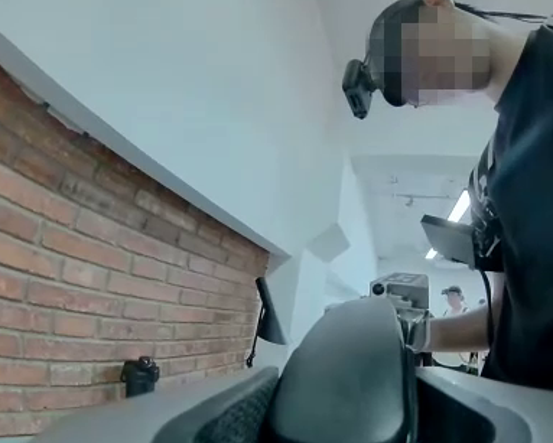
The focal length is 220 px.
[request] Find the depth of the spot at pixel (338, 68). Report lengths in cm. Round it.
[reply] 171 centimeters.
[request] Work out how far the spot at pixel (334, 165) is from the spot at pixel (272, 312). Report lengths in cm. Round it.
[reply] 84 centimeters.
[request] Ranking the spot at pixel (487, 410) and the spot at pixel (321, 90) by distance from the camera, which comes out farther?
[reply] The spot at pixel (321, 90).
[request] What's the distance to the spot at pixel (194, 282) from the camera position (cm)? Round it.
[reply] 75 centimeters.
